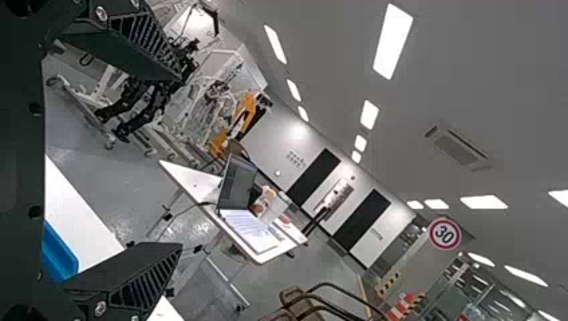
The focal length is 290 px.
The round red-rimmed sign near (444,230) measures 0.49 m across.
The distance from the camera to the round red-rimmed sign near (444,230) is 4.35 m.
